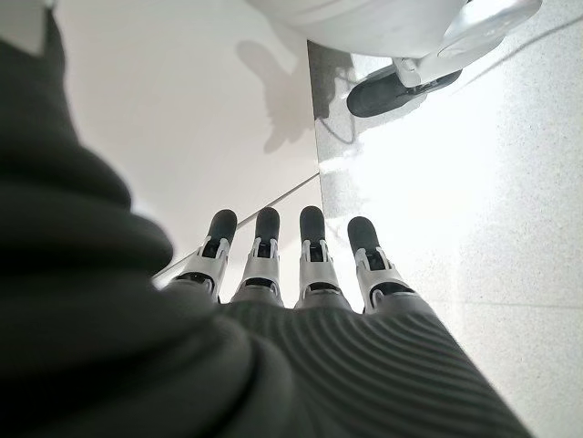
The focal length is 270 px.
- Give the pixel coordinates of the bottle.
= bottle not visible
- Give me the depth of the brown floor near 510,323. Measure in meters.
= not found
